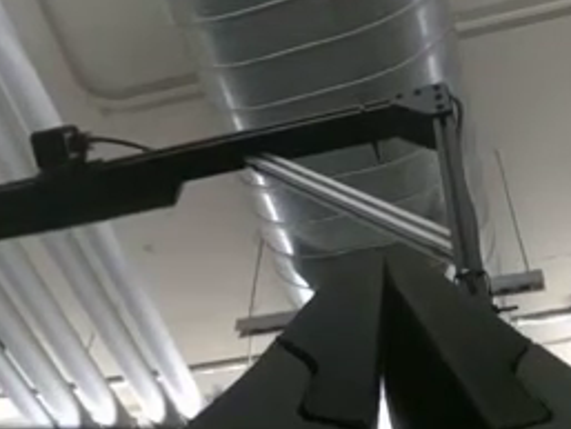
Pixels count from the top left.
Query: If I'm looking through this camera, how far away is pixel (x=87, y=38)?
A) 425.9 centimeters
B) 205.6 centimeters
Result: B
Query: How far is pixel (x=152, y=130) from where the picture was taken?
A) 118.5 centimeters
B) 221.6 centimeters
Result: B
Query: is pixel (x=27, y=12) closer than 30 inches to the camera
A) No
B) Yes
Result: A
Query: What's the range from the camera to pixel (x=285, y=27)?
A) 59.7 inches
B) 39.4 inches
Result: A
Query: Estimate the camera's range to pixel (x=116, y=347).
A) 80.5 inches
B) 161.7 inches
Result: A
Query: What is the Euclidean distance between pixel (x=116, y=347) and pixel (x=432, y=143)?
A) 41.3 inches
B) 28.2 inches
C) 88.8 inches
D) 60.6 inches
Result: D
